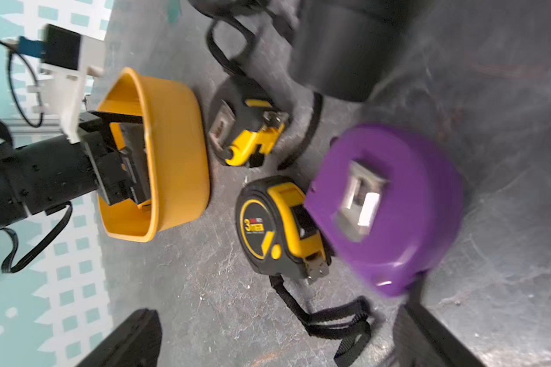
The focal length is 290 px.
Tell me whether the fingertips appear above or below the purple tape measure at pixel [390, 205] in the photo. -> Below
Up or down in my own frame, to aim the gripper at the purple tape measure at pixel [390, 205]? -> Up
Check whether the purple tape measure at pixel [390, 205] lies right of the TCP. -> Yes
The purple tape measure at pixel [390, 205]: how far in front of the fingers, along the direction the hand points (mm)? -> Approximately 34mm
